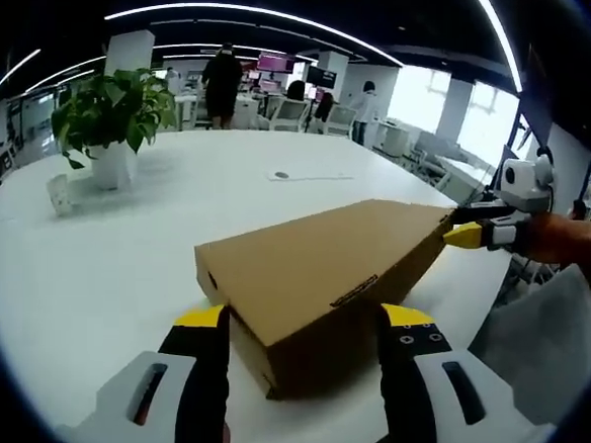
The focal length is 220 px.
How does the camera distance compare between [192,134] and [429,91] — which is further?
[429,91]

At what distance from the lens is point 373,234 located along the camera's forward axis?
0.18 meters

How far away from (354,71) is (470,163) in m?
4.71

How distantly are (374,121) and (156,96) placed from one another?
4.46 meters

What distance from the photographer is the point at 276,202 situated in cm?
47.7

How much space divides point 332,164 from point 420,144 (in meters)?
4.34

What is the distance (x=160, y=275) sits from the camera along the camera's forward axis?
0.26 m

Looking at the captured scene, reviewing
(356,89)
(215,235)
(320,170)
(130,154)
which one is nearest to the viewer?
(215,235)

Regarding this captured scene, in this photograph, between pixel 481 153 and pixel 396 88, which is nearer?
pixel 481 153

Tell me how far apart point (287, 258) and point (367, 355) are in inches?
7.23

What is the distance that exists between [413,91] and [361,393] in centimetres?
618.9

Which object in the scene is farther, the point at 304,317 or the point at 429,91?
the point at 429,91

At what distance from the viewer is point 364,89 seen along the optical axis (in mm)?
3088

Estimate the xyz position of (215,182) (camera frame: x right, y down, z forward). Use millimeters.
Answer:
(-204, -97, 509)

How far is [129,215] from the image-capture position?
34.2cm

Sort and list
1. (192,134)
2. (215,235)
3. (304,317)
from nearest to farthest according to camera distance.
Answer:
1. (304,317)
2. (215,235)
3. (192,134)

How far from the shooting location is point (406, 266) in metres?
0.14

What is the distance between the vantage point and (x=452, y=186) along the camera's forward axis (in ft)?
7.77

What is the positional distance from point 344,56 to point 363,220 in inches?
288.51

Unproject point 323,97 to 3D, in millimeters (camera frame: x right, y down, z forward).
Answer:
(462, -2135, 3231)

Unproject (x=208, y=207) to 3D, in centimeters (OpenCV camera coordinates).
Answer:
(-17.9, -2.7, 41.7)

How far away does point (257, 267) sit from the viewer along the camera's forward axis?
0.467 ft

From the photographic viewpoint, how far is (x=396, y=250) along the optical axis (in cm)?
14.8
